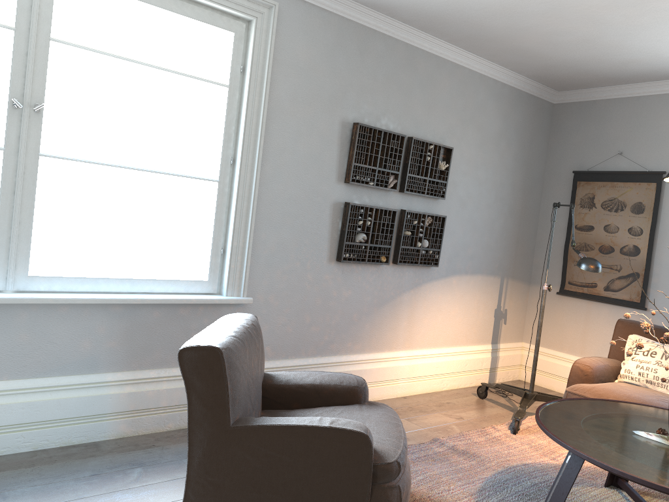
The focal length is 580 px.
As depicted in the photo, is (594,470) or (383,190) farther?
(383,190)

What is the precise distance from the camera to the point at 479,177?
16.1 ft

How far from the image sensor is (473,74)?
4.72 meters

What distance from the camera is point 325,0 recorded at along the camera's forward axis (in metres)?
3.69

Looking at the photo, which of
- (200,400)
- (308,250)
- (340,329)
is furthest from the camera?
(340,329)

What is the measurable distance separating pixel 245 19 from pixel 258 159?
823 millimetres

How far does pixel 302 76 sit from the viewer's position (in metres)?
3.68

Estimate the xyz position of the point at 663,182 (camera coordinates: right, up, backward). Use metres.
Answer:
(2.67, 0.52, -4.71)

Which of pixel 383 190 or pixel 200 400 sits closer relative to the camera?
pixel 200 400

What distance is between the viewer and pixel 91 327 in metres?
3.03

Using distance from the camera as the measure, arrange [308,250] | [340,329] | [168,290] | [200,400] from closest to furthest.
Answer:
1. [200,400]
2. [168,290]
3. [308,250]
4. [340,329]

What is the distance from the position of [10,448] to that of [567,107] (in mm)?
5086

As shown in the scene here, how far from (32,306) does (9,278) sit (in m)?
0.18

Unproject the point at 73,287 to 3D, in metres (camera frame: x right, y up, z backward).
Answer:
(-1.34, -0.21, -2.98)

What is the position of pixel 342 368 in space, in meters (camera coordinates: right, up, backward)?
(0.05, -0.87, -4.13)

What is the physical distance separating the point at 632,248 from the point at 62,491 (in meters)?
4.46

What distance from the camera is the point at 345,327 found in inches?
163

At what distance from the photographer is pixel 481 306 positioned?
16.8ft

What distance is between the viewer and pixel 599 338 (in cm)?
503

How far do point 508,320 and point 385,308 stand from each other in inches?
64.3

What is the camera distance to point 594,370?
3.93 metres

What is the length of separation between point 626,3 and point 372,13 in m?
1.55

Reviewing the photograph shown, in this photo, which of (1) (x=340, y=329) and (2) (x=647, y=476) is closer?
(2) (x=647, y=476)
